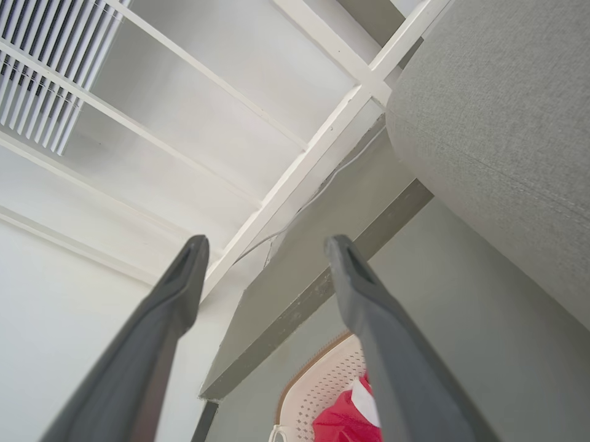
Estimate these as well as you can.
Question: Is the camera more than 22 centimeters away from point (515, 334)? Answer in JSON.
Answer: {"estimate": true}

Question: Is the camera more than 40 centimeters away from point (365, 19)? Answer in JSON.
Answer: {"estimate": true}

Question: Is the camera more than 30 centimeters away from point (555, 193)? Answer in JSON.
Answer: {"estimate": false}

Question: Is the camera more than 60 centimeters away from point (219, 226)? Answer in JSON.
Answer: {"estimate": true}

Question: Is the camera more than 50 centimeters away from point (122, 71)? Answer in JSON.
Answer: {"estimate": true}

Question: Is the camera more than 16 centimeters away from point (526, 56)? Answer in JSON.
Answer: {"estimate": true}

